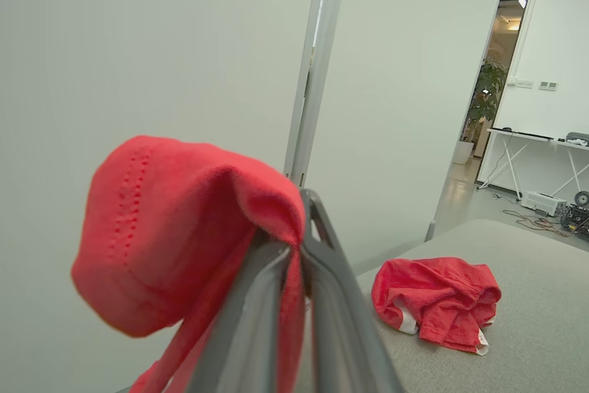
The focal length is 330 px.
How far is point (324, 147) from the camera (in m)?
0.819
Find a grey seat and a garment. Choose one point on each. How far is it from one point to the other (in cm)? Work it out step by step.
Grey seat: pixel (573, 374), depth ~ 44.4 cm
Garment: pixel (436, 294), depth ~ 48.2 cm
Offset in the image plane ~ 21.7 cm
Depth offset = 48.2 - 44.4 = 3.8 cm
Distance = sqrt(offset in the image plane**2 + depth offset**2) = sqrt(21.7**2 + 3.8**2) = 22.0 cm
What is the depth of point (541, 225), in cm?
284.3
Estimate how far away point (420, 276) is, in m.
0.524
